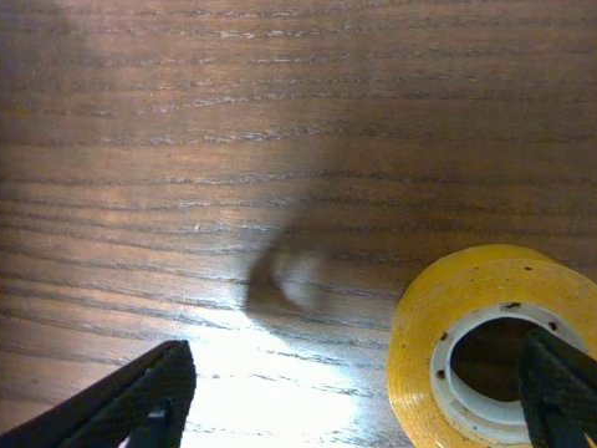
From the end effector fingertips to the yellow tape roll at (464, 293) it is 1.3 in.
